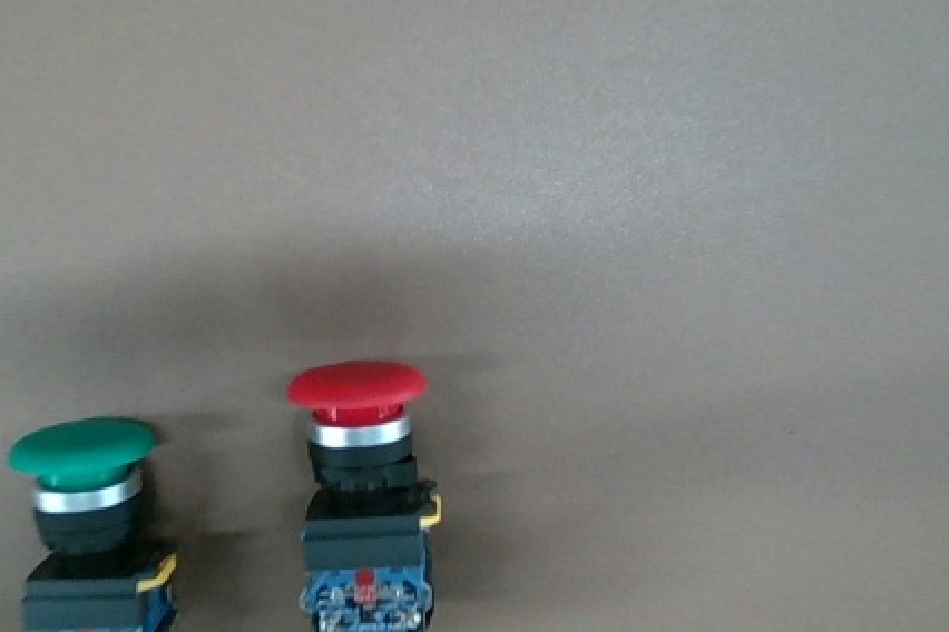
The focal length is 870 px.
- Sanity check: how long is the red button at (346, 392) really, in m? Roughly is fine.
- 0.04 meters, roughly.
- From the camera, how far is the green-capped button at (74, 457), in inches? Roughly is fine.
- That's 9 inches.
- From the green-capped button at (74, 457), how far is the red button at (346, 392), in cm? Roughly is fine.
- My estimate is 8 centimeters.
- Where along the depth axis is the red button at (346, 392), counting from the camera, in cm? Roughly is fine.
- 24 centimeters.
